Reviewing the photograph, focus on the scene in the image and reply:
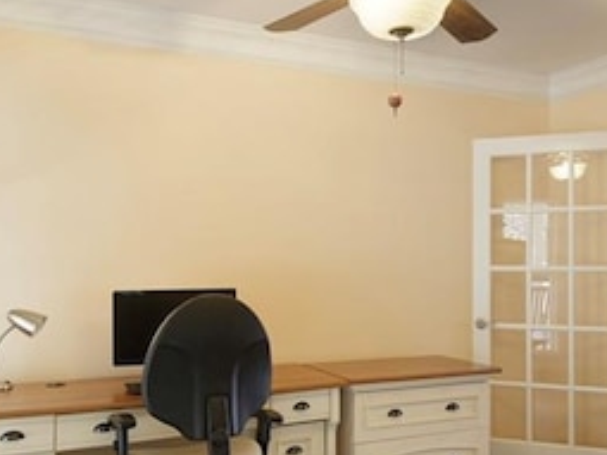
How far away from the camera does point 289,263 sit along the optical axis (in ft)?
12.0

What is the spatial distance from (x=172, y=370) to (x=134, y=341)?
2.23 ft

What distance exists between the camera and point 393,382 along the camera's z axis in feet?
10.3

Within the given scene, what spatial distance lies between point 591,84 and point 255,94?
2044 mm

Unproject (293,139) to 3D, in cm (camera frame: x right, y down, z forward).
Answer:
(-4, -44, 373)

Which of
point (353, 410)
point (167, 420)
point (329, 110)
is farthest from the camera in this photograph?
point (329, 110)

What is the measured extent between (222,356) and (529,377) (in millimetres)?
2396

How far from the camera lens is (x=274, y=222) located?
11.9 ft

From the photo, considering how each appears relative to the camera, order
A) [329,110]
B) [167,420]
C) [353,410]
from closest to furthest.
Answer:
1. [167,420]
2. [353,410]
3. [329,110]

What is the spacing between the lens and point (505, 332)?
4119 millimetres

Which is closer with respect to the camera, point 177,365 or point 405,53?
point 177,365

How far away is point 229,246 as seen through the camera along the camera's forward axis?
3.51 meters

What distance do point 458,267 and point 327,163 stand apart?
3.45 feet

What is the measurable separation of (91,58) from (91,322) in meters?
1.20

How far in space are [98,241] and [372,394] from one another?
1.44 meters

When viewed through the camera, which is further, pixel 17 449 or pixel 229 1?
pixel 229 1

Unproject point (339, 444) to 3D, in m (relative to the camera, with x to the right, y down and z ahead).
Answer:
(0.17, 1.03, 3.19)

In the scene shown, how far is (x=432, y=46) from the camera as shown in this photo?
393 cm

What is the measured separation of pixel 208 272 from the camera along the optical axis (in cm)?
346

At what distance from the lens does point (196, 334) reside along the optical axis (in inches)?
91.8

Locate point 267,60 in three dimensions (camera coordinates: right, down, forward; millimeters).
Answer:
(-170, -825, 3686)

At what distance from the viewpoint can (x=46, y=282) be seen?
3161 mm
